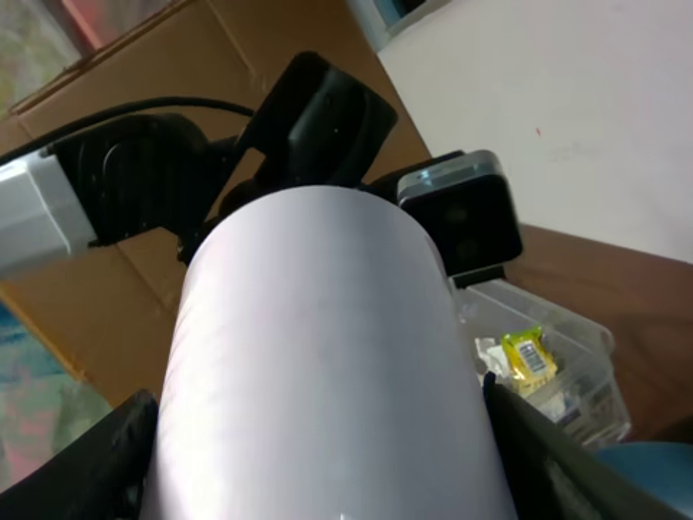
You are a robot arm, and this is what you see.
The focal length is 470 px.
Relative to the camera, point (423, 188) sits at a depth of 0.188 m.
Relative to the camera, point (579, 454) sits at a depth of 0.069 m.
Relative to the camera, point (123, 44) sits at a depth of 0.732 m.
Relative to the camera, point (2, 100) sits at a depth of 0.745 m.
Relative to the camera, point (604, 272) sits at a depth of 0.583 m.
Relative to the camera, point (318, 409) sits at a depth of 0.074 m.
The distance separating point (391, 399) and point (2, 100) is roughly 0.937 m.
